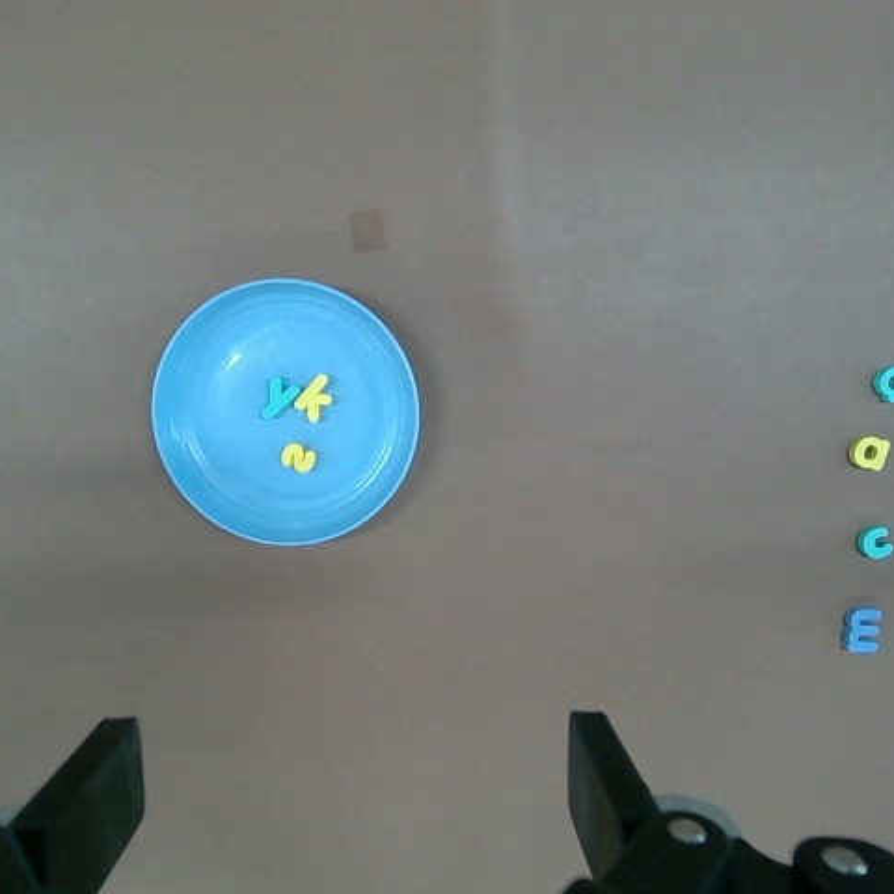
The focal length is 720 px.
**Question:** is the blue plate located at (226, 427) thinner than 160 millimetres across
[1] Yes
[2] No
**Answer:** 2

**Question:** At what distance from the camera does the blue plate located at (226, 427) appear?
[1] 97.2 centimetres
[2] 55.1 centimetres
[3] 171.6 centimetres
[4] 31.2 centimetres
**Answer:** 2

